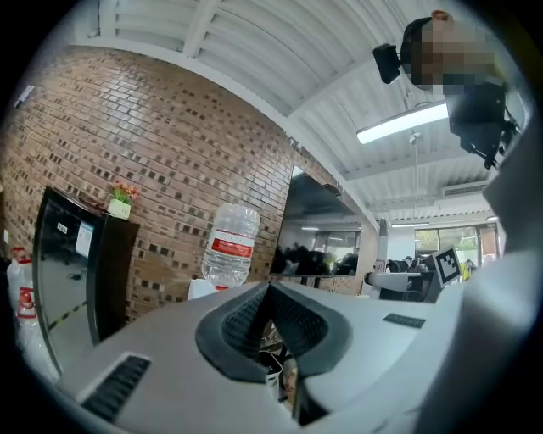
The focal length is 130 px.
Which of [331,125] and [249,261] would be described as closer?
[249,261]

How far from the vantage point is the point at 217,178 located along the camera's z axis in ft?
3.076

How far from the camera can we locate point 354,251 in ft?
4.368

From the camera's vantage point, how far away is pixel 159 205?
2.233 ft

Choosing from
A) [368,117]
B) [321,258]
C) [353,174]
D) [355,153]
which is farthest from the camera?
[353,174]

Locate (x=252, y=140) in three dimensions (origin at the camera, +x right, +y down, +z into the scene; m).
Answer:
(-0.189, -0.724, 1.155)

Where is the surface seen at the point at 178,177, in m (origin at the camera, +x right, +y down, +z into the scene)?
(-0.651, -0.252, 0.764)

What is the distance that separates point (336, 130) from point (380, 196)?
2542 mm

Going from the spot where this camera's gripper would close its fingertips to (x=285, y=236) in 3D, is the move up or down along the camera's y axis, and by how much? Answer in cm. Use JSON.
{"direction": "down", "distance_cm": 8.5}

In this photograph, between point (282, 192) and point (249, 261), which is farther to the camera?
point (282, 192)

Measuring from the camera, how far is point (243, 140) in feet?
3.607

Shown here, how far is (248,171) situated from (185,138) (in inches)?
23.09

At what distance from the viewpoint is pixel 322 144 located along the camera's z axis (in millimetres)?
2044

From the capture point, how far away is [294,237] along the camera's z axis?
0.806 metres

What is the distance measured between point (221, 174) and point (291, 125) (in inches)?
49.73

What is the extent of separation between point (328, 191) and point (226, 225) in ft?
3.019

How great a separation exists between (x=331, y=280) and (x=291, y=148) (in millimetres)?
2017

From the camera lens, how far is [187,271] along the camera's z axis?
0.749 meters

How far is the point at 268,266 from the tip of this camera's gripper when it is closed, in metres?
1.128

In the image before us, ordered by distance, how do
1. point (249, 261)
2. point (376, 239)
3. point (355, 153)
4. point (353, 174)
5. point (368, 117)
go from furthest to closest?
point (376, 239), point (353, 174), point (355, 153), point (368, 117), point (249, 261)

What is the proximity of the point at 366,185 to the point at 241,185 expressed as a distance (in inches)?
124.13

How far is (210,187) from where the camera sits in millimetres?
902

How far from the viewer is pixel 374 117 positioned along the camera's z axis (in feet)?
4.157

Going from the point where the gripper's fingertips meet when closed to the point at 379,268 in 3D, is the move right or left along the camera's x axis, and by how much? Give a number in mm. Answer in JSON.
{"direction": "right", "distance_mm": 207}

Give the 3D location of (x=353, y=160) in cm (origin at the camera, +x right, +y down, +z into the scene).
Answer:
(163.8, -106.0, 219.9)

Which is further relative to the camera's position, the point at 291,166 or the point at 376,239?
the point at 376,239

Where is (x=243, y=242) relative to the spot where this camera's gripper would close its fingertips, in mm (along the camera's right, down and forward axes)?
(-147, 91, 516)
